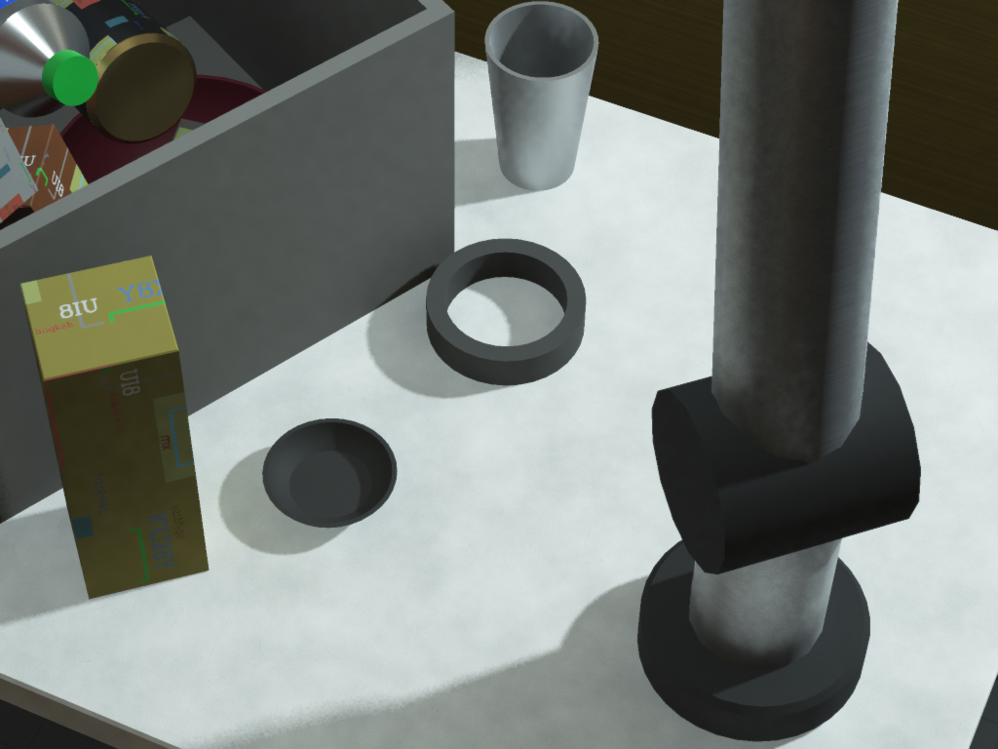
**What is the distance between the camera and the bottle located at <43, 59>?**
1.44 metres.

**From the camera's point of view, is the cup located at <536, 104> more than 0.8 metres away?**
Yep.

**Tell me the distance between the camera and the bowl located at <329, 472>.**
1.48 metres.

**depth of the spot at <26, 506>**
1.47 metres.

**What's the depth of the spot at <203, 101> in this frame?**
1.63 metres.

